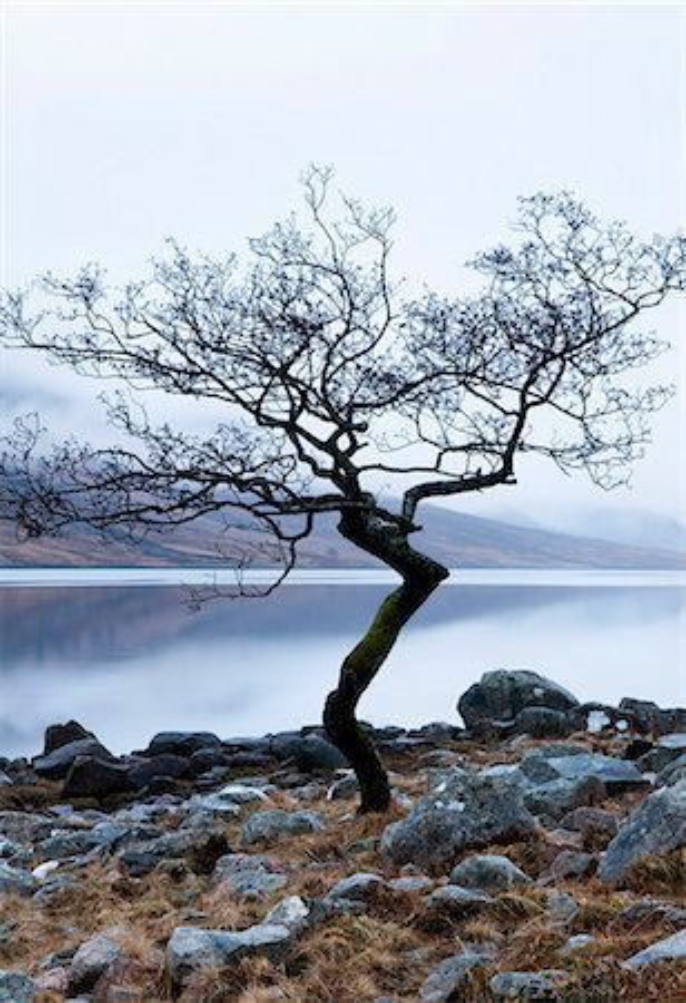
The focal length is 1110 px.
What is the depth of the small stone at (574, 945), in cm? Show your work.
Opposite edges: (561, 952), (592, 937)
Physical span ≈ 23.7 cm
Span in pixels = √((592 − 561)² + (952 − 937)²) = 34 px
Depth = focal length × physical span / span in pixels = 1110 × 23.7 / 34 = 773.7 cm
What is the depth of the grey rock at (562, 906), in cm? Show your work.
Opposite edges: (560, 891), (561, 926)
Physical span ≈ 27.1 cm
Span in pixels = √((561 − 560)² + (926 − 891)²) = 35 px
Depth = focal length × physical span / span in pixels = 1110 × 27.1 / 35 = 859.5 cm
